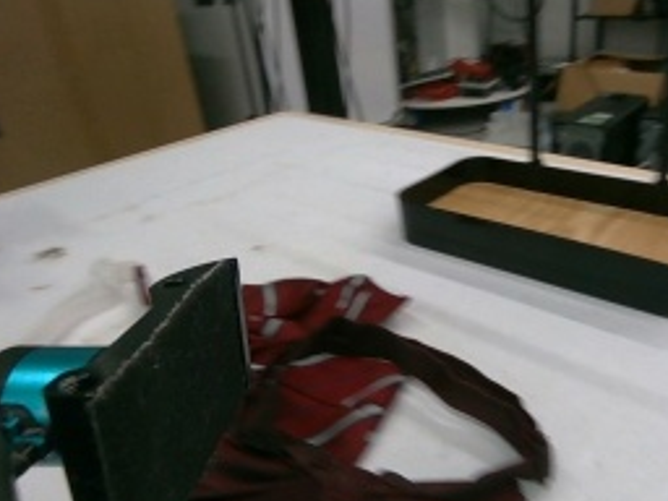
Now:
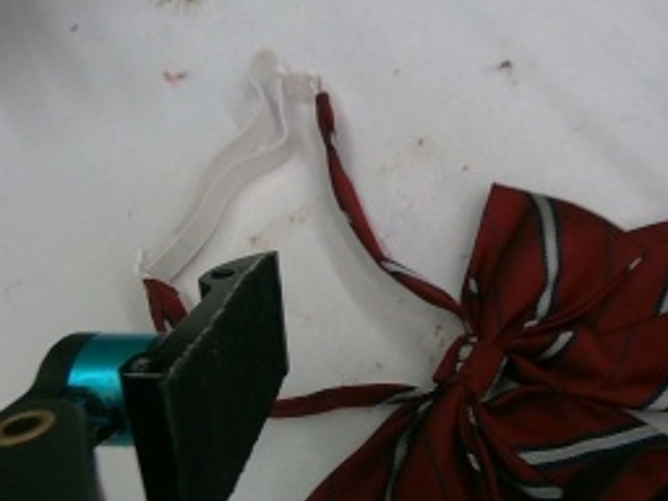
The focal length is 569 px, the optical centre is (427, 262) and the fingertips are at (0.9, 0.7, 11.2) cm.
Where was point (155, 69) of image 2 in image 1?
[25, 287]
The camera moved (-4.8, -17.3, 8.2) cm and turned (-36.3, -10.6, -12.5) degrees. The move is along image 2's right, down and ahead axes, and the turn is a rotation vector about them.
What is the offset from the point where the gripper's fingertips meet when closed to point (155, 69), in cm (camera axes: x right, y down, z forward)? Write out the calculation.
In image 1: (25, 287)
Lens distortion: small
Without the rotation = (25, 287) rotated by (36.3, 10.6, 12.5) degrees = (141, -193)
Disparity in y = -193 - 69 = -262 px
Pixels from centre = -193 - 262 = -455 px
Depth = (focal length · move down - pixels from centre · move ahead) / disparity = (569 · (-17.3) - (-455) · 8.2) / (-262) = (-9843.7 - (-3731)) / (-262) = -6112.7 / (-262) = 23.3 cm
Right of the camera = (x - centre x) · depth / focal length = (155 - 427) · 23.3 / 569 = -11.1 cm
Down from the camera = (y - centre y) · depth / focal length = (69 - 262) · 23.3 / 569 = -7.9 cm
Offset = (right, down, depth) - fingertips = (-11.1, -7.9, 23.3) - (0.9, 0.7, 11.2) = (-12.0, -8.6, 12.1) cm
Between the fingers? no
